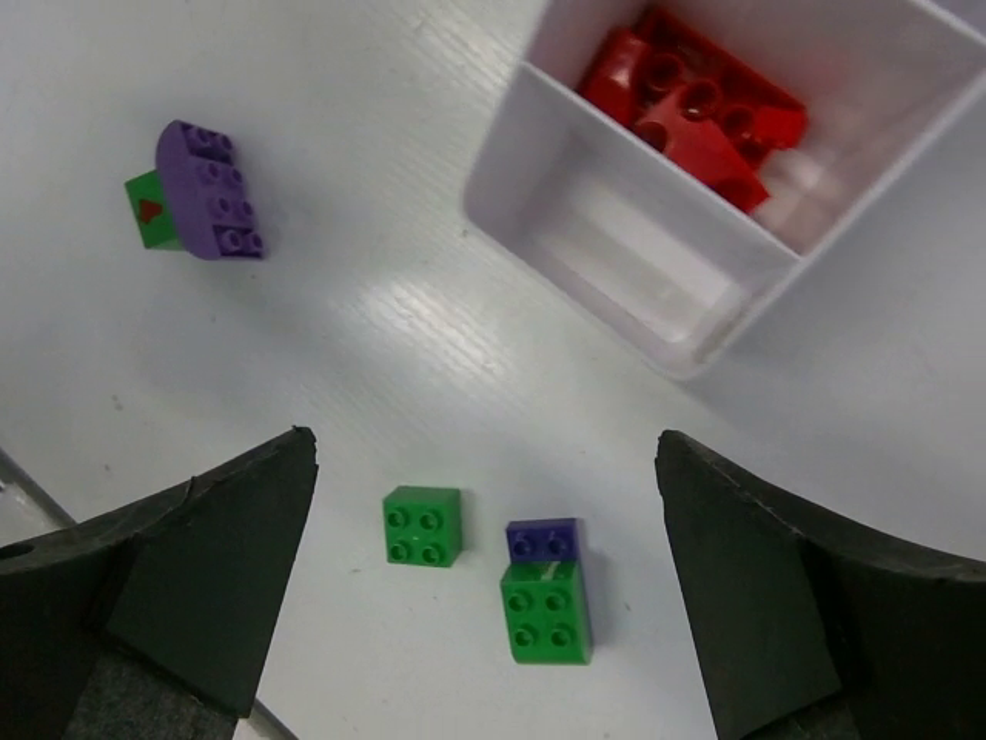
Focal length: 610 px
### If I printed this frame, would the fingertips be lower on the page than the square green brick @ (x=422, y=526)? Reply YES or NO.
NO.

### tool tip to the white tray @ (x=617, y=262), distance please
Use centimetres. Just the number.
12.9

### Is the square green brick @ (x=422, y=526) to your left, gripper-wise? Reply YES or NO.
YES.

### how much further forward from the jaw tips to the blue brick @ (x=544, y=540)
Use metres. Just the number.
0.033

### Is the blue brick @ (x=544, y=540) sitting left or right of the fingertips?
right

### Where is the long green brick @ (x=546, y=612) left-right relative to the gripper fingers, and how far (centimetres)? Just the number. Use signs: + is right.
2.2

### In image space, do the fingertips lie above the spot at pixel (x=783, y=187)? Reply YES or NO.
NO.

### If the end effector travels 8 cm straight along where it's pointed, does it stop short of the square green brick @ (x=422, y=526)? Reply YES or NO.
NO.

